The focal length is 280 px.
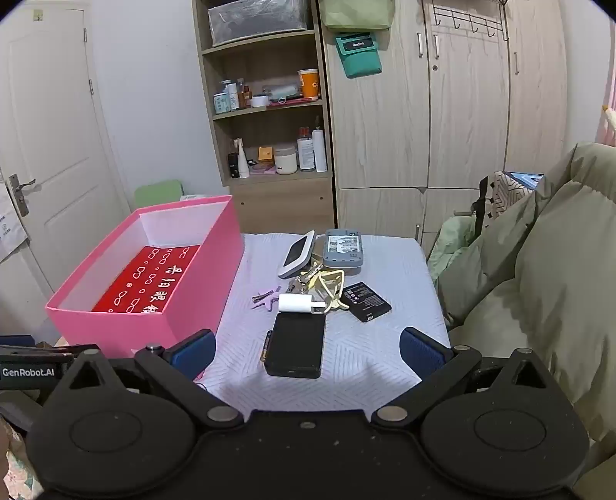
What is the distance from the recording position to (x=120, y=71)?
1.11 meters

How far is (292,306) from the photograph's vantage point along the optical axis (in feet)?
1.11

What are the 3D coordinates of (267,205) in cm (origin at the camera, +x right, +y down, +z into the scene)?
(-17.1, -26.9, 124.1)

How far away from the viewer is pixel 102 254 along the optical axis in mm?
374

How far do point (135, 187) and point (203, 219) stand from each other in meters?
1.50

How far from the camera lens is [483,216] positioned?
2.557 feet

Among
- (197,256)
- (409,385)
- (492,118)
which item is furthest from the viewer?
(492,118)

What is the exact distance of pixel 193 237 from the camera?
1.598 ft

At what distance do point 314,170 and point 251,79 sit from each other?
56.8cm

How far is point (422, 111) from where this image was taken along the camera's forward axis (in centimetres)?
91.7

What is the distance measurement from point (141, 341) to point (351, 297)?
26.0 centimetres

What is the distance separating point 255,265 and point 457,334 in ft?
1.43

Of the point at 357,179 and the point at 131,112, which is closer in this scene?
the point at 357,179

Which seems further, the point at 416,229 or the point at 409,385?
the point at 416,229

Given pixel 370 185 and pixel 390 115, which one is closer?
pixel 390 115

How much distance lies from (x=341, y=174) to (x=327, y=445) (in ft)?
3.73

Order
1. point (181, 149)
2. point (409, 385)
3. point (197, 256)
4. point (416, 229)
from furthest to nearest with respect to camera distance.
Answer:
point (181, 149) → point (416, 229) → point (197, 256) → point (409, 385)

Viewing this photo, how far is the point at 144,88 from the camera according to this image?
119.5 centimetres

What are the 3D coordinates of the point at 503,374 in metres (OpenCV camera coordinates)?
(0.057, 0.032, 0.065)

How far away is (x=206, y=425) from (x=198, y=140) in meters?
1.64

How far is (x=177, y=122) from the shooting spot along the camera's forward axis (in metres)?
1.33

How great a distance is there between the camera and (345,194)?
1.16 metres

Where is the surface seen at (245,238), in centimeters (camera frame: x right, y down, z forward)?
(-11.9, -5.4, 55.0)
